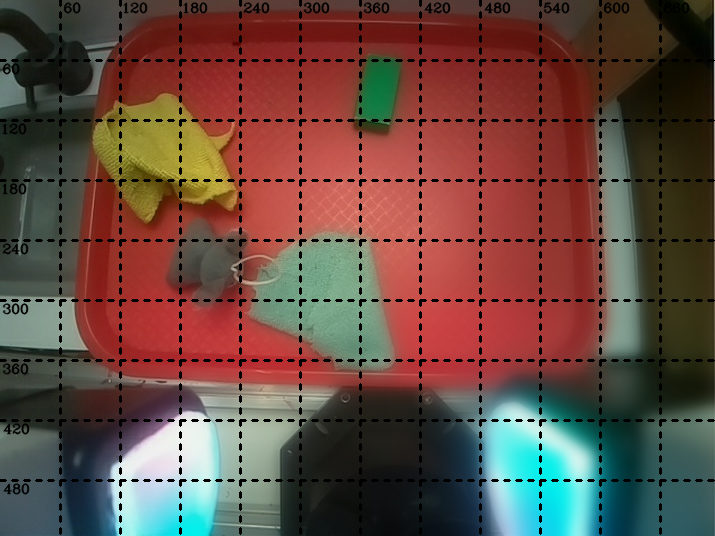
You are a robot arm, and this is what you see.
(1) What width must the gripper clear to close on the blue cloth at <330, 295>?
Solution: around 9.6 cm
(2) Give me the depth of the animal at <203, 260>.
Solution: around 25.2 cm
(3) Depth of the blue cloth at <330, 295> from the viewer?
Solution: around 28.1 cm
